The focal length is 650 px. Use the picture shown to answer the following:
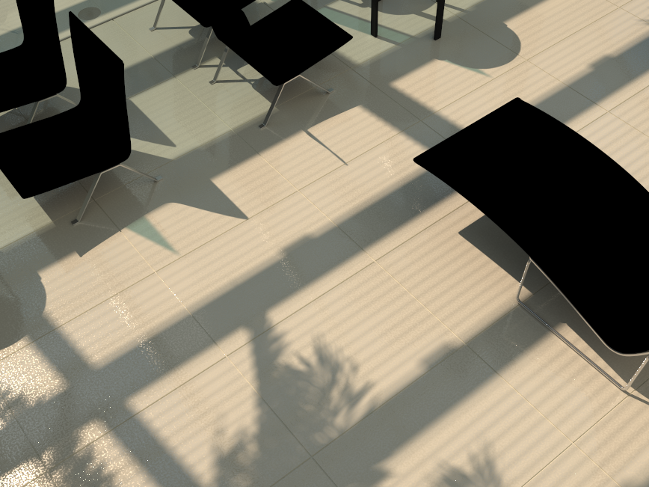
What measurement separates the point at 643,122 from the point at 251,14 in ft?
10.9

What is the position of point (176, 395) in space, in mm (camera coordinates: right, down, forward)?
(-835, 846, 3608)

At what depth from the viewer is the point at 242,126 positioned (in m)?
5.14

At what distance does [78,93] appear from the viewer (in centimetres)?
548

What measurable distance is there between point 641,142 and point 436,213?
1655mm

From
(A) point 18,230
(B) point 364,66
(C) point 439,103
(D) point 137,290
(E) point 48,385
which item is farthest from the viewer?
(B) point 364,66

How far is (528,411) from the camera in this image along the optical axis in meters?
3.44

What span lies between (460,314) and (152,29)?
3769mm

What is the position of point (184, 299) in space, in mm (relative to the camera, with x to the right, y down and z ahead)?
(-865, 347, 4066)

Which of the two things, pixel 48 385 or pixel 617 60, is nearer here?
pixel 48 385

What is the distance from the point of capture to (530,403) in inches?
137

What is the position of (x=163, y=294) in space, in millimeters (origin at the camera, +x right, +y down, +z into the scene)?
(-1000, 317, 4098)

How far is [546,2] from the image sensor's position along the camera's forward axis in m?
6.07

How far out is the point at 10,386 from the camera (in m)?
3.70

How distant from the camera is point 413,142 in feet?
16.2

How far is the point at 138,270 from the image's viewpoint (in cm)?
424

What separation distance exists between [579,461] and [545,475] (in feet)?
0.66

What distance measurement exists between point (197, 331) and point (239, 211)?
3.28 feet

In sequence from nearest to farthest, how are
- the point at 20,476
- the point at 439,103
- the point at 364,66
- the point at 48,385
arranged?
the point at 20,476
the point at 48,385
the point at 439,103
the point at 364,66

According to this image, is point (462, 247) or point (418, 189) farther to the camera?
point (418, 189)

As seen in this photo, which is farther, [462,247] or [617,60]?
[617,60]

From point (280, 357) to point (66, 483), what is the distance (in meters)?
1.33

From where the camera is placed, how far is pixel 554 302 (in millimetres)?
3929
